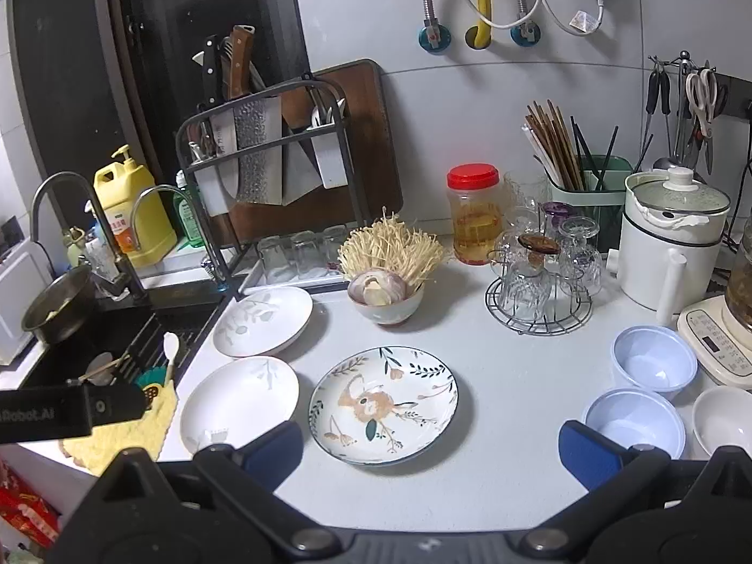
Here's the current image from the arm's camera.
Determine whether the red-lidded jar is wider than 8 in.
A: Yes
B: No

B: No

Which has more distance from the camera: the red-lidded jar or the empty white bowl at (733,424)?
A: the red-lidded jar
B: the empty white bowl

A: the red-lidded jar

What's the depth to the green holder?
A: 25.2 in
B: 38.6 in

A: 25.2 in

From end to end, how long is the red-lidded jar?
A: 7.4 in
B: 4.5 in

A: 7.4 in

Where along the depth axis is the small bowl at (385,301), counting from the camera?
A: 6.4 in
B: 21.9 in
C: 11.8 in

B: 21.9 in

